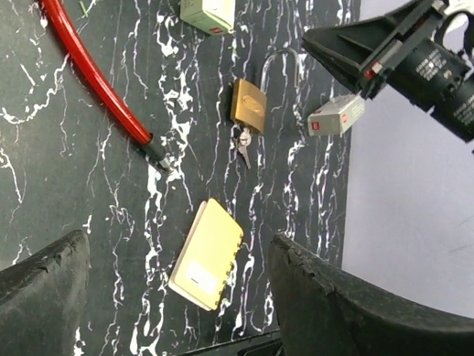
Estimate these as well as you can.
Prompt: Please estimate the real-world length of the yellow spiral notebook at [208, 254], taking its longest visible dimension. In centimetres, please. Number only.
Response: 10.9

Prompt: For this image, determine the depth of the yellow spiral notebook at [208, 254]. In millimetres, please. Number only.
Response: 443

